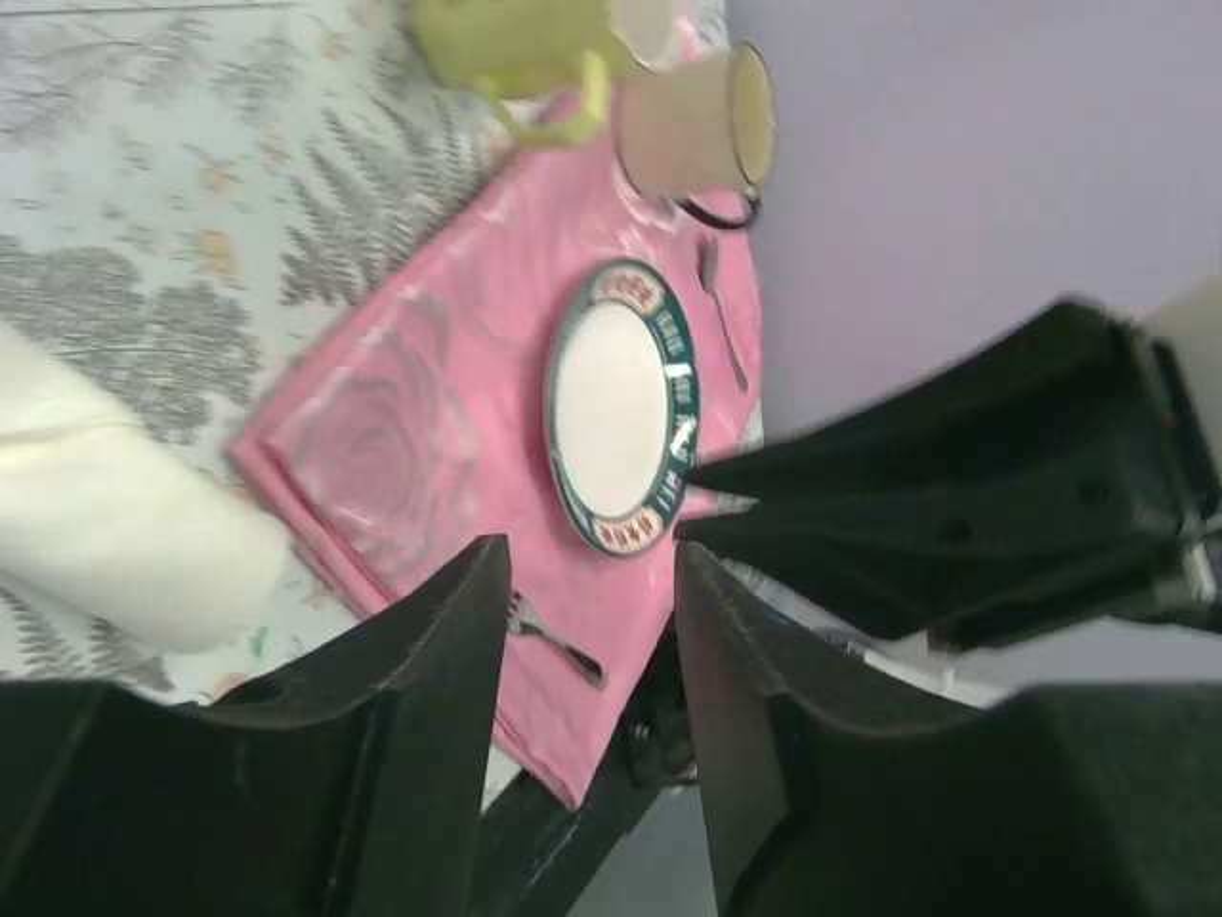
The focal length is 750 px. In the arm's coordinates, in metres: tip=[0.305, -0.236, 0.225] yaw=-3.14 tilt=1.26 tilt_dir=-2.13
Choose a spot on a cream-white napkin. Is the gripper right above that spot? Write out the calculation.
Cream-white napkin: at (111, 526)
Where the gripper would land: (169, 536)
Gap right in the image ≈ -0.015 m
Gap up in the image ≈ 0.003 m
Image right, in the arm's axes = (cos(yaw), sin(yaw)) = (cos(-3.14), sin(-3.14)) = (-1.000, -0.002)
Image up, in the arm's axes = (-sin(yaw), cos(yaw)) = (0.002, -1.000)
Move = gap right × image right + gap up × image up = -0.015 × (-1.000, -0.002) + 0.003 × (0.002, -1.000) = (0.015, -0.003) m
Target = tip + move = (0.305, -0.236) + (0.015, -0.003) = (0.320, -0.239) m
Length of the move = √(0.015² + (-0.003)²) = 0.015 m
Lined up (within 0.02 m)? 0.015 < 0.02, so yes
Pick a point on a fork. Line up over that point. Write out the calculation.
Fork: at (524, 619)
Where the gripper would land: (169, 536)
Gap right in the image ≈ 0.232 m
Gap up in the image ≈ -0.057 m
Image right, in the arm's axes = (cos(yaw), sin(yaw)) = (cos(-3.14), sin(-3.14)) = (-1.000, -0.002)
Image up, in the arm's axes = (-sin(yaw), cos(yaw)) = (0.002, -1.000)
Move = gap right × image right + gap up × image up = 0.232 × (-1.000, -0.002) + (-0.057) × (0.002, -1.000) = (-0.232, 0.057) m
Target = tip + move = (0.305, -0.236) + (-0.232, 0.057) = (0.073, -0.179) m
Length of the move = √((-0.232)² + 0.057²) = 0.239 m
Lined up to begin with (within 0.02 m)? 0.239 ≥ 0.02, so no
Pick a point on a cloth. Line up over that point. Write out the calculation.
Cloth: at (396, 449)
Where the gripper would land: (169, 536)
Gap right in the image ≈ 0.118 m
Gap up in the image ≈ 0.036 m
Image right, in the arm's axes = (cos(yaw), sin(yaw)) = (cos(-3.14), sin(-3.14)) = (-1.000, -0.002)
Image up, in the arm's axes = (-sin(yaw), cos(yaw)) = (0.002, -1.000)
Move = gap right × image right + gap up × image up = 0.118 × (-1.000, -0.002) + 0.036 × (0.002, -1.000) = (-0.118, -0.036) m
Target = tip + move = (0.305, -0.236) + (-0.118, -0.036) = (0.187, -0.272) m
Length of the move = √((-0.118)² + (-0.036)²) = 0.123 m
Lined up to begin with (within 0.02 m)? 0.123 ≥ 0.02, so no
